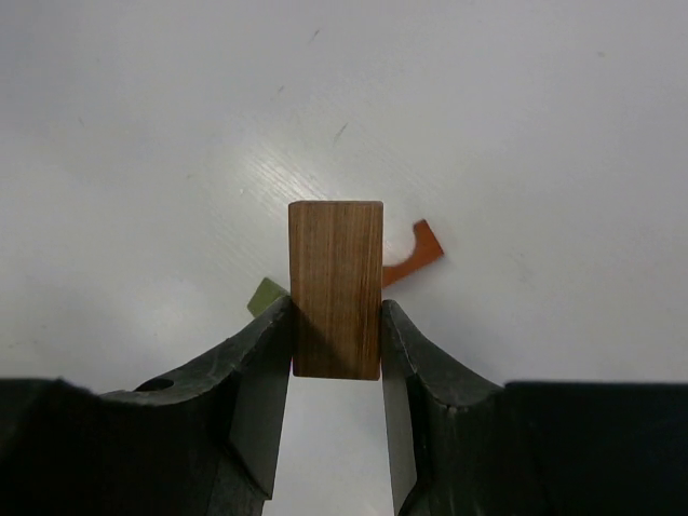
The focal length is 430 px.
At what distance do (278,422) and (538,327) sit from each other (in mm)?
254

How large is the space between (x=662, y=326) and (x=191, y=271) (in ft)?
1.192

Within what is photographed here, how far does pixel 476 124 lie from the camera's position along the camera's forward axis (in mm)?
327

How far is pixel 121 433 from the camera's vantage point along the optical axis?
45 millimetres

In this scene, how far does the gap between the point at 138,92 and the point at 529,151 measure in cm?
33.1

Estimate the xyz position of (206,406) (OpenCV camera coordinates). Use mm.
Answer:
(-20, 22, 63)

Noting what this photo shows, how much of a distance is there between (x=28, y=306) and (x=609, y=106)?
0.507 meters

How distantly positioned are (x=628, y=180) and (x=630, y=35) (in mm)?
114

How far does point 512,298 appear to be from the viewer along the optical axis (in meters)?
0.316

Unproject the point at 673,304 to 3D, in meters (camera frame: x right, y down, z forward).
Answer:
(0.240, 0.034, 0.300)

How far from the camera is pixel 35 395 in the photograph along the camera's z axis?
3.4 centimetres

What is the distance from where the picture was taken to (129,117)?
36.9 cm

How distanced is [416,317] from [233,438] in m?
0.263

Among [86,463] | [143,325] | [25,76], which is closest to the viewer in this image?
[86,463]

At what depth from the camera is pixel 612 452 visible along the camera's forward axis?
30 mm

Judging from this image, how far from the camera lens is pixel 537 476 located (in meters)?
0.029

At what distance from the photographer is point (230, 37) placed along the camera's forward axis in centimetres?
36.0

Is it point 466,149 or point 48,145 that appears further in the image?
point 48,145

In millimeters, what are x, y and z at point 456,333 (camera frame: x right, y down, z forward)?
(85, 57, 320)

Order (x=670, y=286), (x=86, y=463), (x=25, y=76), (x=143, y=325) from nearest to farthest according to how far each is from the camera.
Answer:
(x=86, y=463) → (x=670, y=286) → (x=143, y=325) → (x=25, y=76)

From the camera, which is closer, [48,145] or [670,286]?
[670,286]

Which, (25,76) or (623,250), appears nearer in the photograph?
(623,250)

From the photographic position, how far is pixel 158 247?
358 mm
